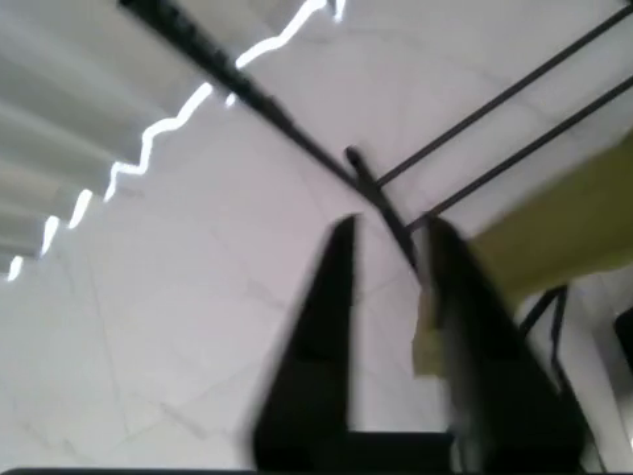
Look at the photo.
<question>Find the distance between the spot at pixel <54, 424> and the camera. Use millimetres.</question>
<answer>I'd say 1389mm.</answer>
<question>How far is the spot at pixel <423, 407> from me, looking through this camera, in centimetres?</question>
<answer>About 89.5cm from the camera.</answer>
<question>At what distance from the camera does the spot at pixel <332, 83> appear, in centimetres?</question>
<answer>Looks like 119.3cm.</answer>
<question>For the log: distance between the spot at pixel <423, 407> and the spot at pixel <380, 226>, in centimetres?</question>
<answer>41.9cm</answer>
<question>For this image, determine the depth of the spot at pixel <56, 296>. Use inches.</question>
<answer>It's roughly 59.2in from the lens.</answer>
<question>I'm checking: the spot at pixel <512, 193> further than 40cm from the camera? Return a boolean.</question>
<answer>true</answer>
